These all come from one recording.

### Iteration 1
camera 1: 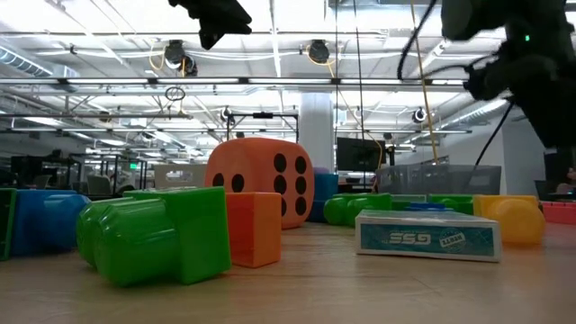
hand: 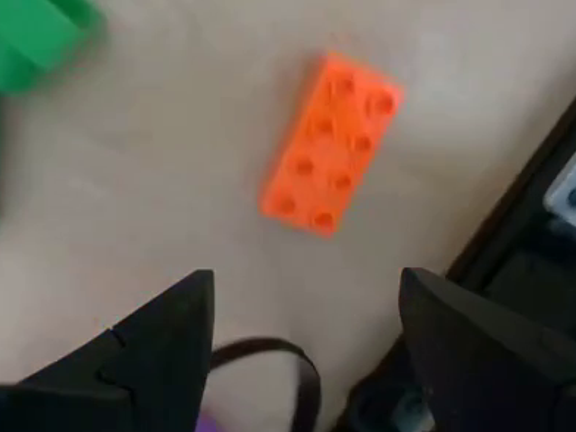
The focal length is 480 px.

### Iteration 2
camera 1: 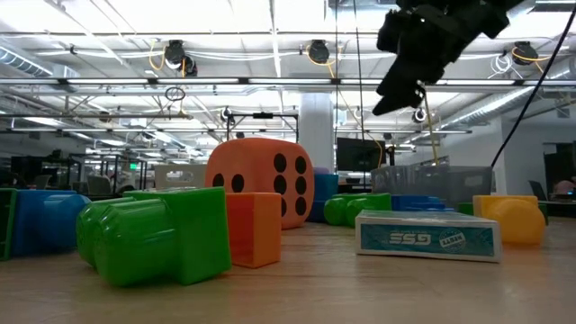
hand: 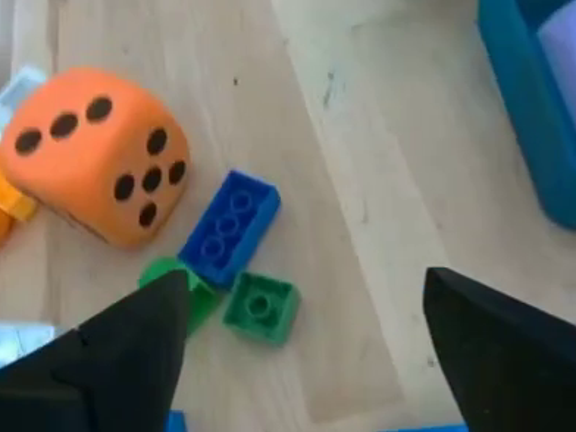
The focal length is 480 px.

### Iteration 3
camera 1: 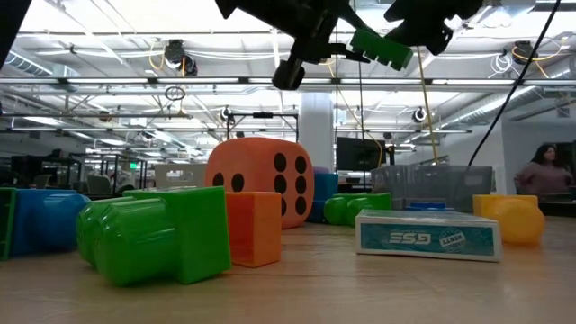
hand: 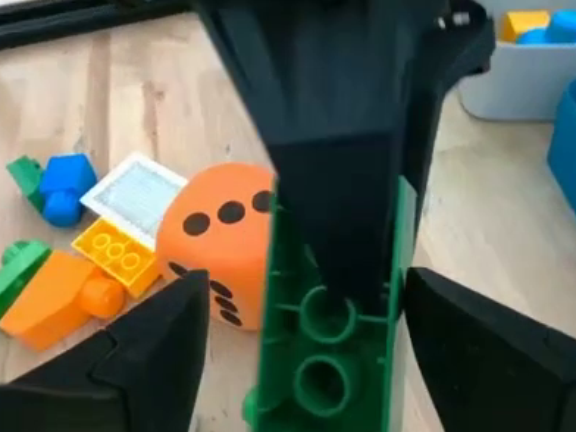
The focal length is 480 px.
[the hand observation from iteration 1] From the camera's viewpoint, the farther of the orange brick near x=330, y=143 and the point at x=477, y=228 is the point at x=477, y=228.
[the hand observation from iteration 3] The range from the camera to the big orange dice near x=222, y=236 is 27.1 centimeters.
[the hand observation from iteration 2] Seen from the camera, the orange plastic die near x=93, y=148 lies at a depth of 23.8 centimeters.
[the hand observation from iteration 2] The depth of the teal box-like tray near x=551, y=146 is 22.7 centimeters.
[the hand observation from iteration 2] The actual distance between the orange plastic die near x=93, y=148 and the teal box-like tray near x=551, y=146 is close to 22.5 centimeters.
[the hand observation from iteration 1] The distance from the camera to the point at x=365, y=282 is 22.6 centimeters.
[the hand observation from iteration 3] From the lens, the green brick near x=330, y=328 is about 10.9 centimeters away.
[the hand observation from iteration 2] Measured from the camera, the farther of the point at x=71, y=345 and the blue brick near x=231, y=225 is the blue brick near x=231, y=225.
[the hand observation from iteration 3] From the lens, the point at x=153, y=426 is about 6.7 centimeters away.
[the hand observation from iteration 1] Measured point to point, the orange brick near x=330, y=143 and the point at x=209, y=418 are 15.3 centimeters apart.
